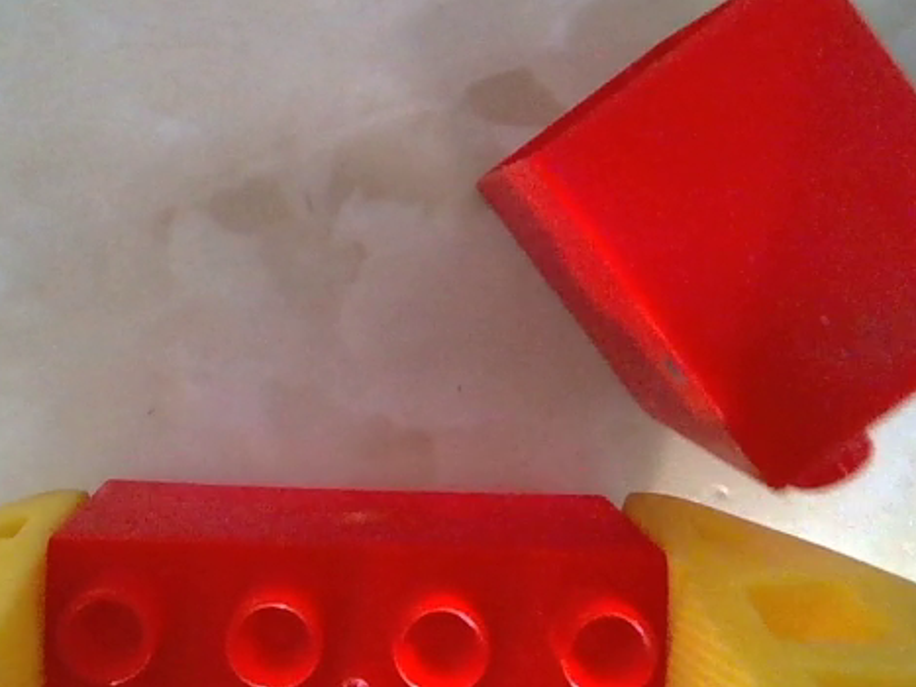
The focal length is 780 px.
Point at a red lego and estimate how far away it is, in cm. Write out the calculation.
Location: (204, 603)
Edge pixels: (46, 601), (665, 601)
Apparent size = 665 − 46 = 619 px
Real size ≈ 5.4 cm
Distance = focal length × real size ÷ apparent size = 780 × 5.4 ÷ 619 = 6.8 cm
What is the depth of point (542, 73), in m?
0.100
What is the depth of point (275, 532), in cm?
7.7
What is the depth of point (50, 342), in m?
0.101
